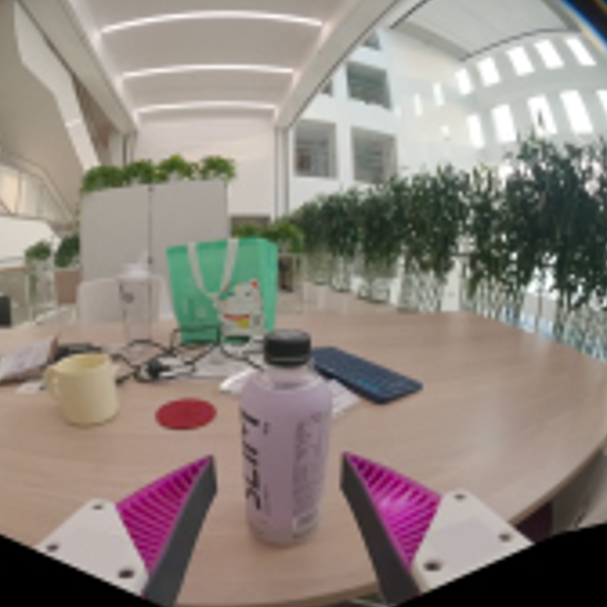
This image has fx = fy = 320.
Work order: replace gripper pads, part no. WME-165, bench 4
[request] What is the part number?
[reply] WME-165
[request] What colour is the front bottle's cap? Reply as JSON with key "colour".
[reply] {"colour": "black"}
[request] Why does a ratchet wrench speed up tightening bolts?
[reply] It turns the bolt in one direction and swings back freely, so you needn't lift it off and reposition it.
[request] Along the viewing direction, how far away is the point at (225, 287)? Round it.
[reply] 76 cm.
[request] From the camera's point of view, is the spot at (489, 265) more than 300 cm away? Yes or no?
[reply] No.
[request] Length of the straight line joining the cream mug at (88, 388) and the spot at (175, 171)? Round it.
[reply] 303 cm.
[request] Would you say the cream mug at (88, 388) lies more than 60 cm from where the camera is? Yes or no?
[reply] No.
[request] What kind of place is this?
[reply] A bright indoor atrium or office with plants
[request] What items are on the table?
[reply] Bottles, mug, bag, keyboard, red disc, cables, papers
